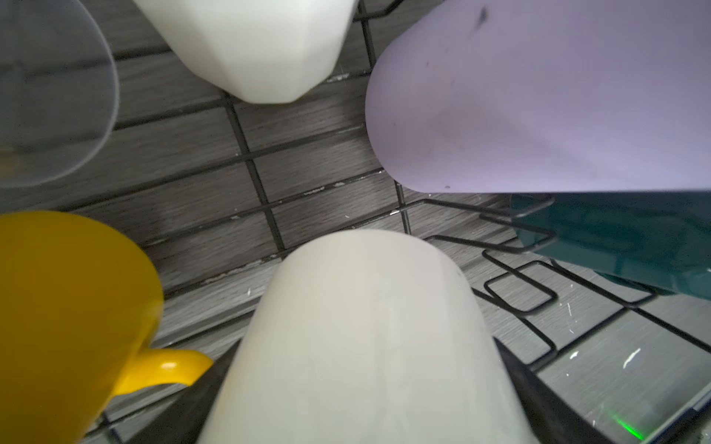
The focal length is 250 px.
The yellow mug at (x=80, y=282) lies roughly 99 mm from the fingertips.
